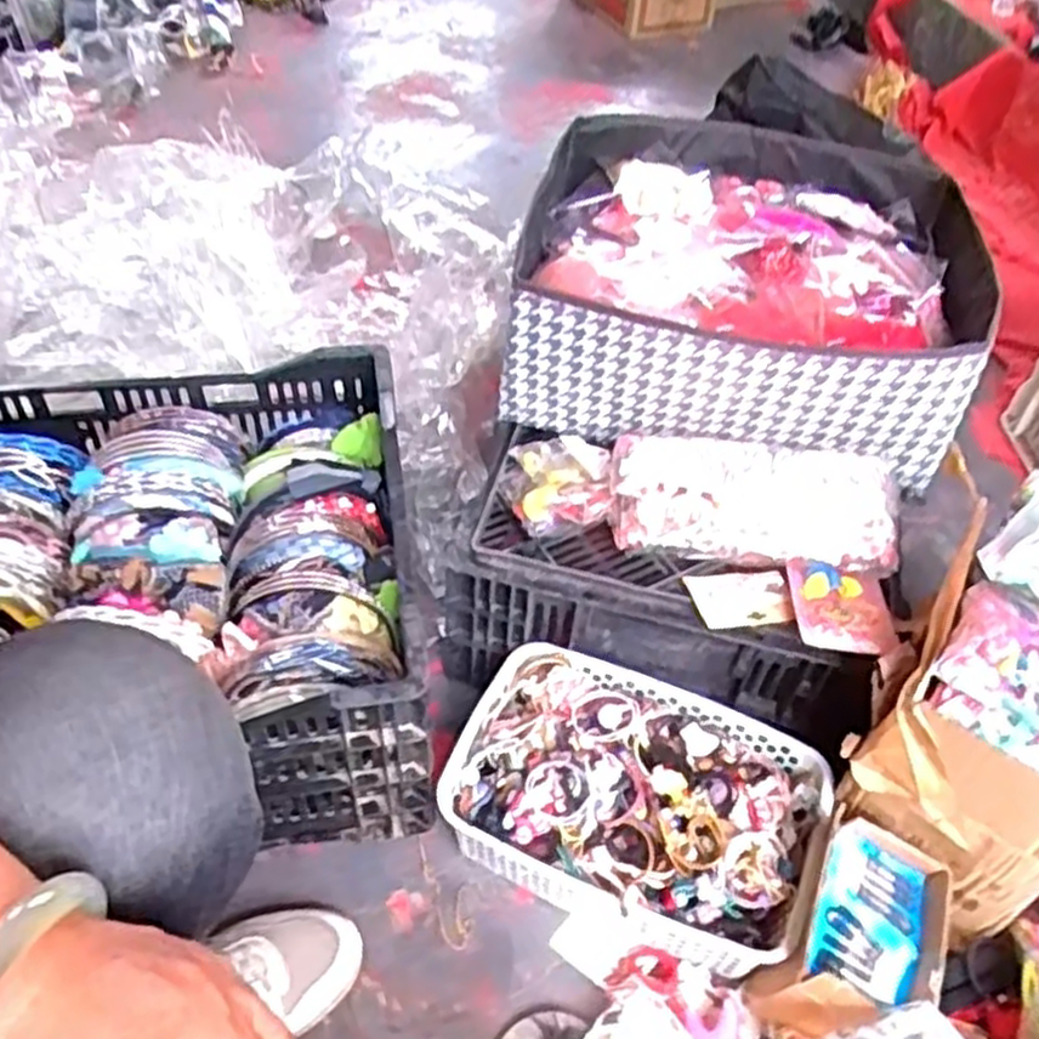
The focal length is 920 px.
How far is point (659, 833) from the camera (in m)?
0.731
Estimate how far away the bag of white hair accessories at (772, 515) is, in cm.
77.7
